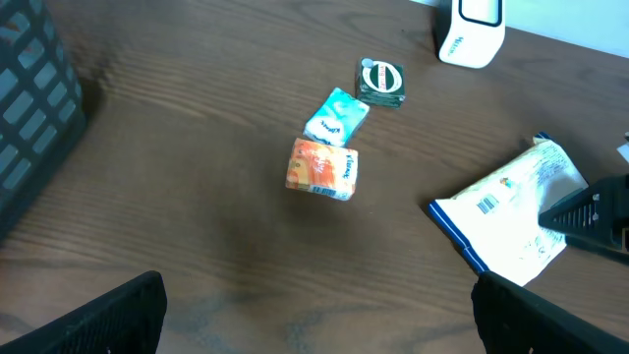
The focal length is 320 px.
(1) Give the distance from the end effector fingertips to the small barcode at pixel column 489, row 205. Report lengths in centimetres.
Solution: 32.6
